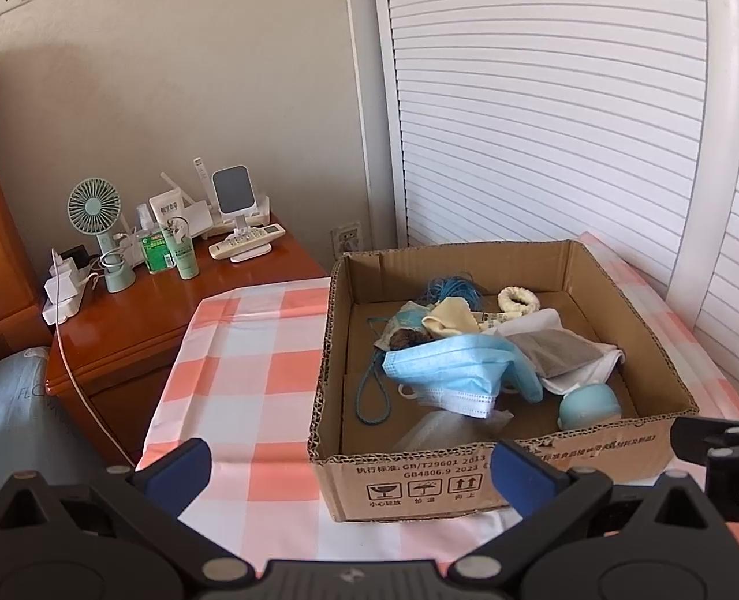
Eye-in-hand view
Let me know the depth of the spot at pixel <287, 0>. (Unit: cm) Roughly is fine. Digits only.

78

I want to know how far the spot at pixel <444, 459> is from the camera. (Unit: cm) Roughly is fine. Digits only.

22

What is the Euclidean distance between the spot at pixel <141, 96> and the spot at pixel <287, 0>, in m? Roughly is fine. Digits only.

0.38

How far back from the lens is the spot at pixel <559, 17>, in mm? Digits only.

469

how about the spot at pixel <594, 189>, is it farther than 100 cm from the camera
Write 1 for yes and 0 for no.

0

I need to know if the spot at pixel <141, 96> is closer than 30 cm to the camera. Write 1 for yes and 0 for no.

0

